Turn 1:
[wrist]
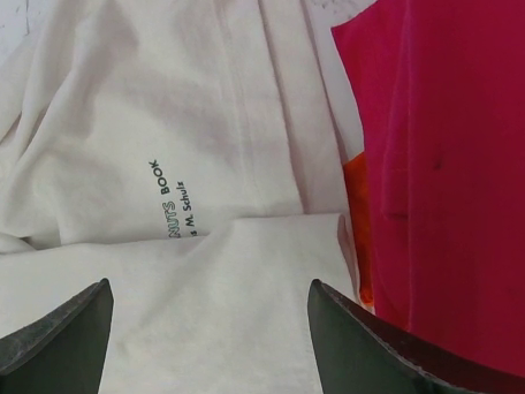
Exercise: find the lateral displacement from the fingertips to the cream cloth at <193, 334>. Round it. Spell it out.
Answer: left by one centimetre
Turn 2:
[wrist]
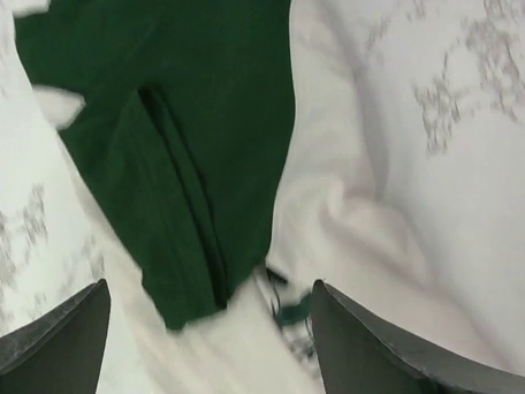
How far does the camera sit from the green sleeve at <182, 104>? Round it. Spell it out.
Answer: thirty-four centimetres
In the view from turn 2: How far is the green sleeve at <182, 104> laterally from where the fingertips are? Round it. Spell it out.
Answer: left by two centimetres
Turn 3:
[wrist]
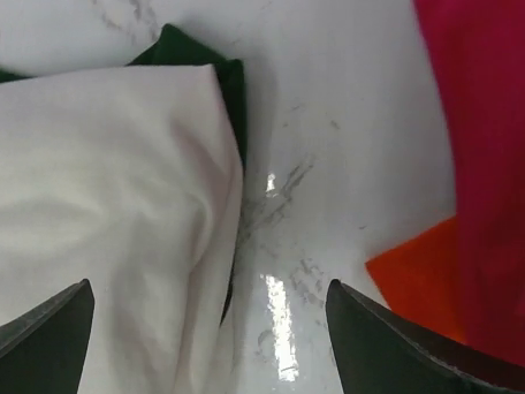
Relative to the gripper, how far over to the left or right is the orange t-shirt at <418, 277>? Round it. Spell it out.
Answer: right by seven centimetres
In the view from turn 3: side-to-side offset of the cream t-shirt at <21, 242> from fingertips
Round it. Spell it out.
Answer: left by eight centimetres
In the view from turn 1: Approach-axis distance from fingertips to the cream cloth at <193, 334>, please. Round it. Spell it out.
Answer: four centimetres
